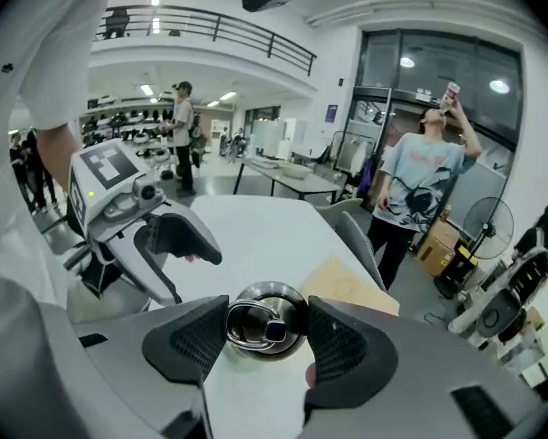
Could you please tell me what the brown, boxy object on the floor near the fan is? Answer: It appears to be a cardboard box.
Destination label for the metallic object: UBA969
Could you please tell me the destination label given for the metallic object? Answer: The destination label given for the metallic object is UBA969.
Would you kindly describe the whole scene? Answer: The photo shows a bright indoor space with a white table in the foreground, where black gripper jaws are positioned around a shiny metallic object. On the right, a person in a light blue T-shirt is drinking from a can near large windows and a fan. Other people and tables are visible in the background, beneath an upper level with a railing.
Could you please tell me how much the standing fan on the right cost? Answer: I'm sorry, but the fan's price can't be determined from this photo.
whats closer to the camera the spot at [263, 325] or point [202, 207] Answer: The spot at [263, 325]
